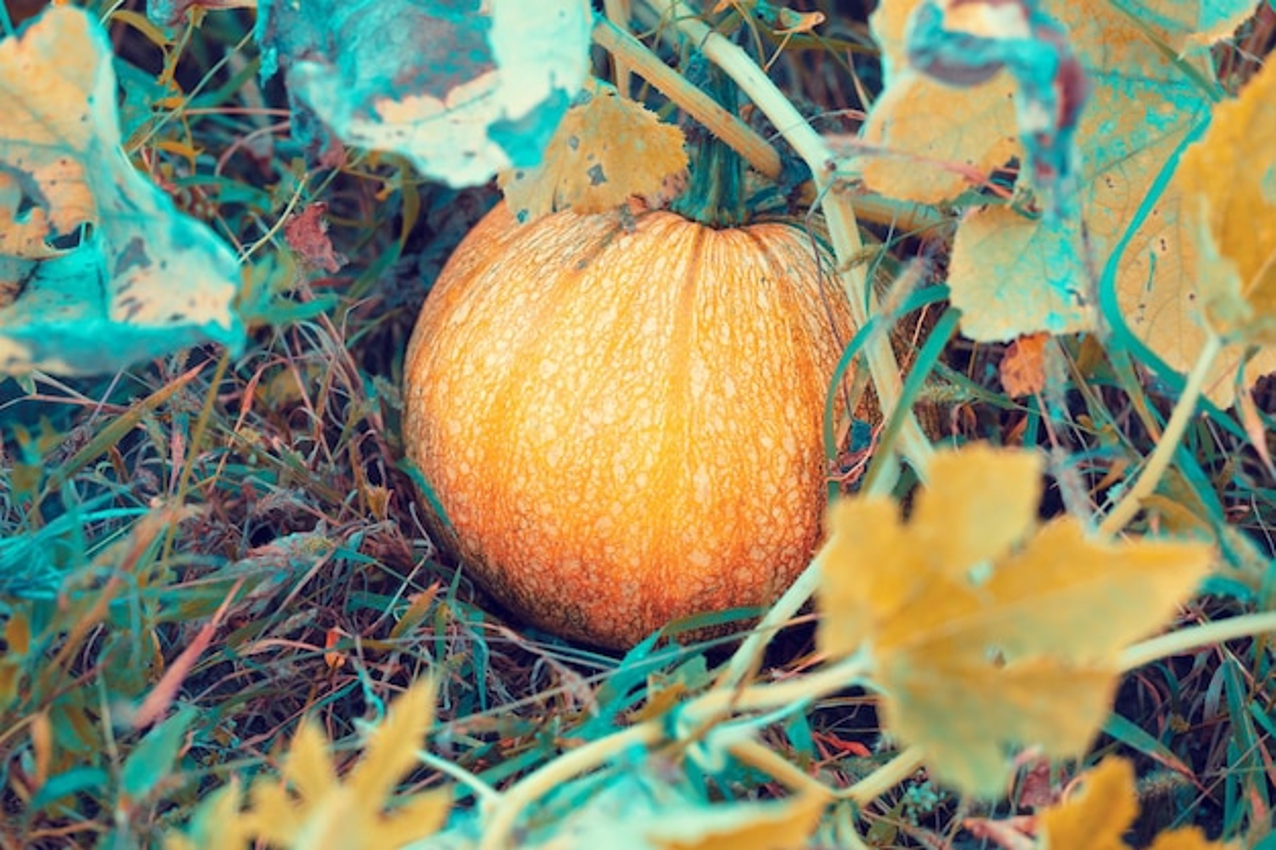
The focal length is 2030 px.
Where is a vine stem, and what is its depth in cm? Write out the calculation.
Position in the image: (736, 127)
Endpoints: (594, 37), (928, 229)
Apparent span = sqrt((928 - 594)^2 + (229 - 37)^2) = 385 px
Real span ≈ 21.9 cm
Distance = focal length * real span / apparent span = 2030 * 21.9 / 385 = 115.5 cm
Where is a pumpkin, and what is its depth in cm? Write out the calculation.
Position in the image: (628, 412)
Endpoints: (441, 502), (844, 306)
Apparent span = sqrt((844 - 441)^2 + (502 - 306)^2) = 448 px
Real span ≈ 25.4 cm
Distance = focal length * real span / apparent span = 2030 * 25.4 / 448 = 115.1 cm
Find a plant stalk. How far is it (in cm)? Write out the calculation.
Position in the image: (1164, 443)
Endpoints: (1113, 535), (1219, 341)
Apparent span = sqrt((1219 - 1113)^2 + (535 - 341)^2) = 221 px
Real span ≈ 9.7 cm
Distance = focal length * real span / apparent span = 2030 * 9.7 / 221 = 89.1 cm
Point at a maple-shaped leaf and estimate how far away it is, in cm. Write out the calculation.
Position in the image: (991, 612)
Endpoints: (824, 588), (1154, 628)
Apparent span = sqrt((1154 - 824)^2 + (628 - 588)^2) = 332 px
Real span ≈ 12.8 cm
Distance = focal length * real span / apparent span = 2030 * 12.8 / 332 = 78.3 cm
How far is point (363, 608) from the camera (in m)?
1.23
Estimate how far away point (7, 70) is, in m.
1.01
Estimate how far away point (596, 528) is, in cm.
113.7
